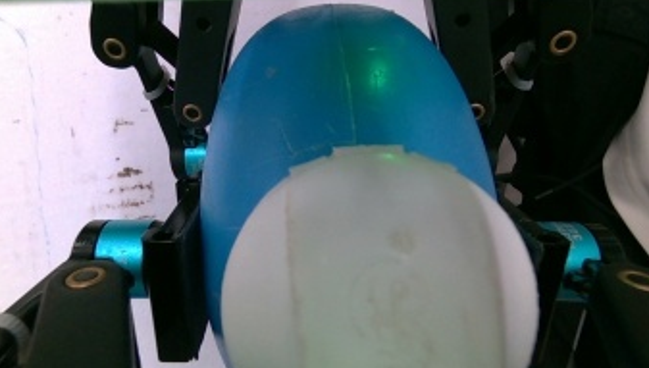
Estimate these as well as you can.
Prompt: depth check: pixel (628, 234) vs the white cap near (378, 286), which is farther
Response: pixel (628, 234)

Prompt: what is distance of pixel (619, 307) to the camera
Response: approximately 6.7 centimetres

Prompt: Who's closer to the camera, pixel (153, 143) or pixel (621, 153)?
Response: pixel (153, 143)

Prompt: How far away from the viewer does pixel (33, 26) sit?
Response: approximately 27.4 centimetres

Prompt: What's the depth of pixel (594, 232) in this frame?
Response: approximately 8.8 centimetres

Prompt: Pixel (253, 259) — depth?
Response: approximately 6.0 centimetres

